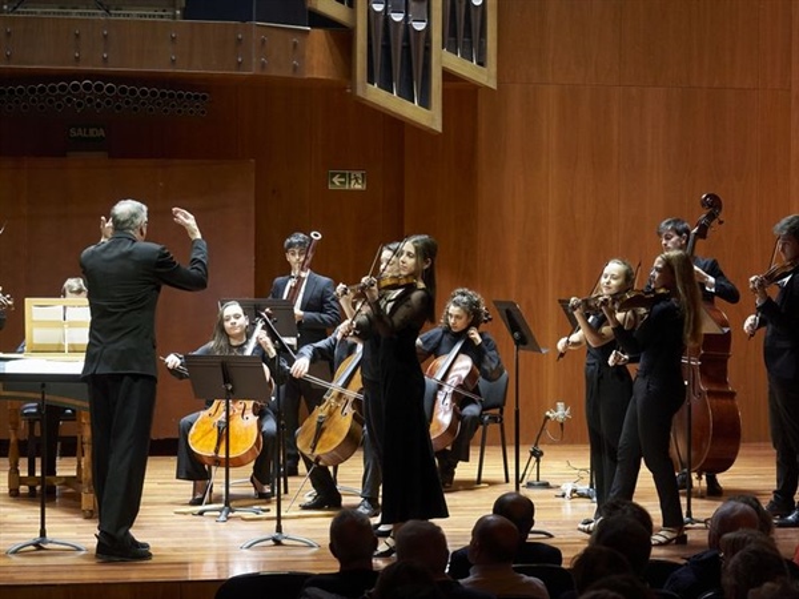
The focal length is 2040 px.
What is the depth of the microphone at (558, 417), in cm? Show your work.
Opposite edges: (545, 412), (563, 429)
Physical span parallel to the image plane ≈ 15.5 cm
Span in the image = √((563 − 545)² + (429 − 412)²) = 25 px
Depth = focal length × physical span / span in the image = 2040 × 15.5 / 25 = 1264.8 cm
